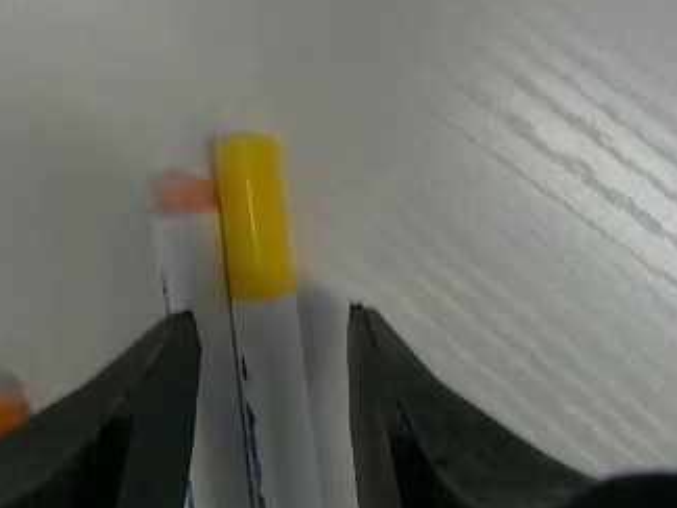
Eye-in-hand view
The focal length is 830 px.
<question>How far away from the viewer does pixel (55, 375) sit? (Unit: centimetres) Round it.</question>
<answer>Close to 16 centimetres.</answer>
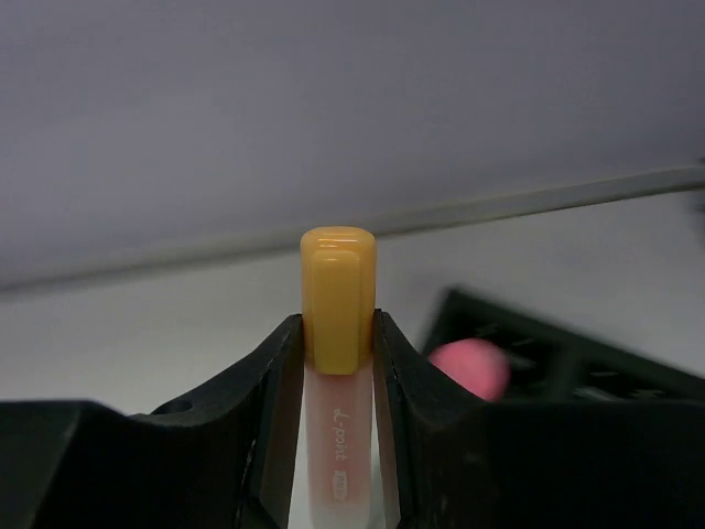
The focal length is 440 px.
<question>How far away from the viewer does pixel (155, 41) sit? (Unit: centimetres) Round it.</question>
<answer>Close to 33 centimetres.</answer>
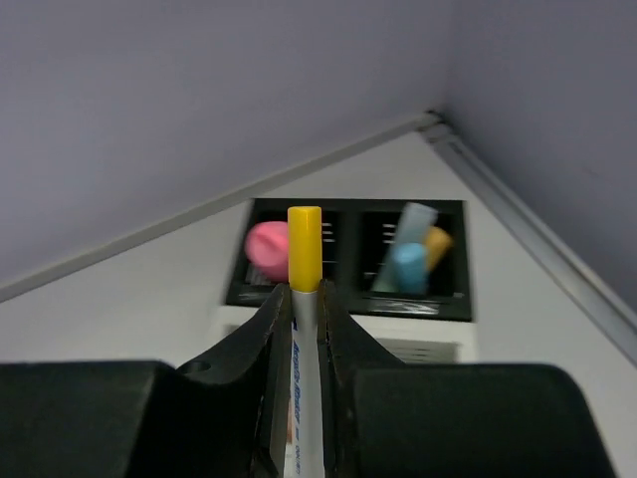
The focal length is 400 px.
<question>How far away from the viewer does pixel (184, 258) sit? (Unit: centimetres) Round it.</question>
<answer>Close to 50 centimetres.</answer>
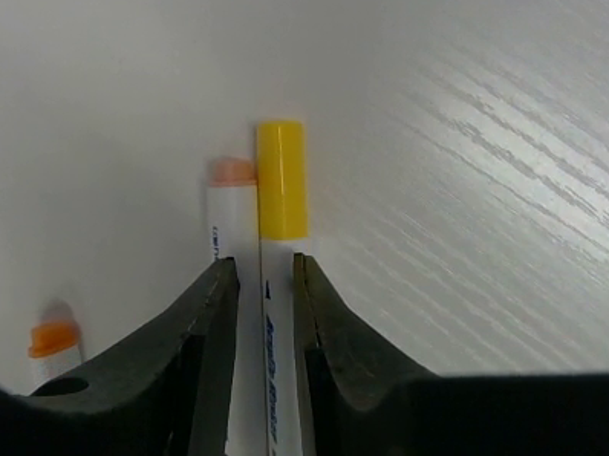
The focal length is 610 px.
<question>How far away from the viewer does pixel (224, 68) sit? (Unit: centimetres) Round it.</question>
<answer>Close to 16 centimetres.</answer>
